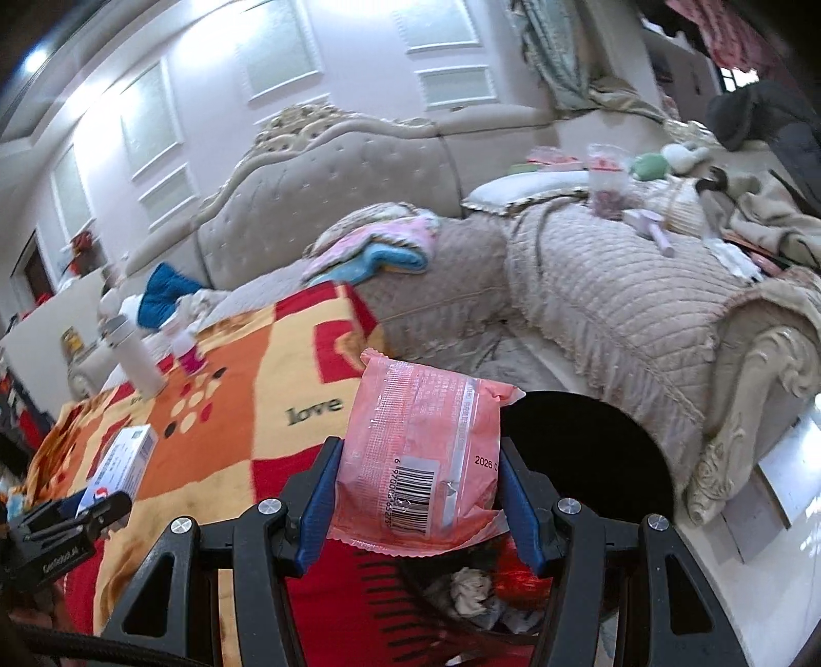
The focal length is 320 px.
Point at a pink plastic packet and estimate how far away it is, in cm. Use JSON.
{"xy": [417, 473], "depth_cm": 9.5}
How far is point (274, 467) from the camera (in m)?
0.237
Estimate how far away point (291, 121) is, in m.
1.293
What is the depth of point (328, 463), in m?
0.099
